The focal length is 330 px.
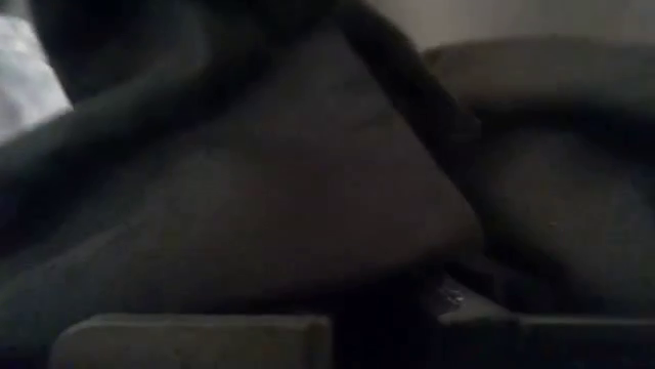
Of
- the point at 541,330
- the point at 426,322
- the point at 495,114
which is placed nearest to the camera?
the point at 541,330

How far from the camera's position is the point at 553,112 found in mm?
124

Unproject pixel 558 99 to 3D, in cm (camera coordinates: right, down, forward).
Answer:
(8.5, -3.3, 12.3)

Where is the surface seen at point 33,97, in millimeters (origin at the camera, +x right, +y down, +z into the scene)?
(-150, -45, 165)

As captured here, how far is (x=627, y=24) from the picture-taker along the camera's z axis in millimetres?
126

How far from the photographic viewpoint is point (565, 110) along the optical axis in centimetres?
12.3

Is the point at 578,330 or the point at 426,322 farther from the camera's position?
the point at 426,322

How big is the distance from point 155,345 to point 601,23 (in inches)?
6.91

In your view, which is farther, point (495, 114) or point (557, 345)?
point (495, 114)

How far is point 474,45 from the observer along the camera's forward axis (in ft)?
0.430

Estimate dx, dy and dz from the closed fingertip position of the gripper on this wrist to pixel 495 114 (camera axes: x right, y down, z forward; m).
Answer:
(0.053, -0.047, 0.016)

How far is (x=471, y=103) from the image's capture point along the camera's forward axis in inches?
4.97

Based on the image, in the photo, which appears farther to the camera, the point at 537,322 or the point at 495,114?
the point at 495,114

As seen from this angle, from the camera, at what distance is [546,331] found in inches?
1.38

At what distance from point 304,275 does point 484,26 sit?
0.129 meters

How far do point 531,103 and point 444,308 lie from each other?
101 mm

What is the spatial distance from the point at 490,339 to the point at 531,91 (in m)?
0.115

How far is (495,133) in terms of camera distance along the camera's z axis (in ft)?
0.409

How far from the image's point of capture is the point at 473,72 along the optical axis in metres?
0.129

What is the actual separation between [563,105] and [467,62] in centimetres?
3.9

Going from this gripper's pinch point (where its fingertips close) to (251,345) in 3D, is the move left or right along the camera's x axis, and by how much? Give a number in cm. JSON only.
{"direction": "left", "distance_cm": 1.9}

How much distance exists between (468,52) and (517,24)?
0.084 feet

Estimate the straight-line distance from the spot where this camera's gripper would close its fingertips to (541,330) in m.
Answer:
0.076

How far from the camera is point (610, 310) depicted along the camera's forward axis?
0.344 feet

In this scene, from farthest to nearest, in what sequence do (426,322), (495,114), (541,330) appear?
(495,114)
(426,322)
(541,330)

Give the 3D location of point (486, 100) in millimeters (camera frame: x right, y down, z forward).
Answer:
(60, -33, 126)
